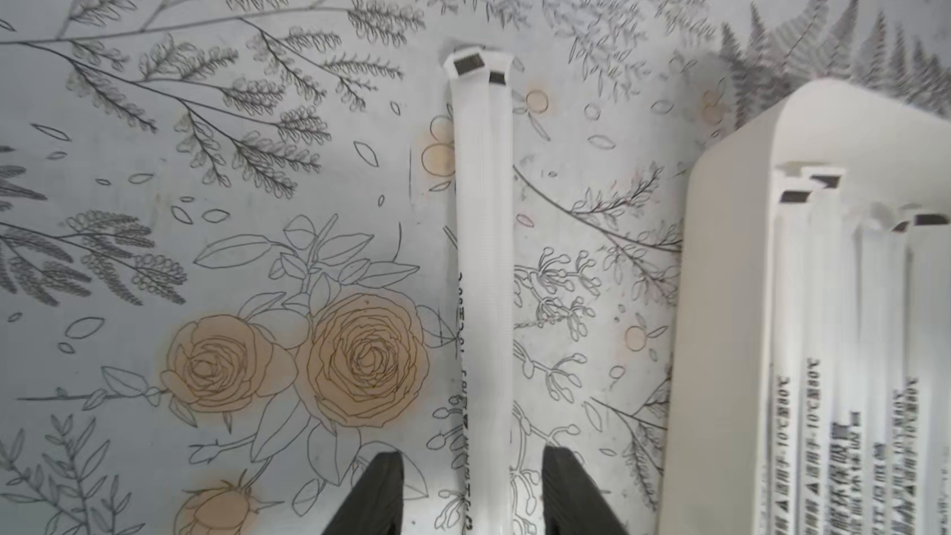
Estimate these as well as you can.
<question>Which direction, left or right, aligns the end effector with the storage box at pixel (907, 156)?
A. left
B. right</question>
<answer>B</answer>
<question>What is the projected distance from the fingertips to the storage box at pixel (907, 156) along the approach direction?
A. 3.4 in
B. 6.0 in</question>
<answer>A</answer>
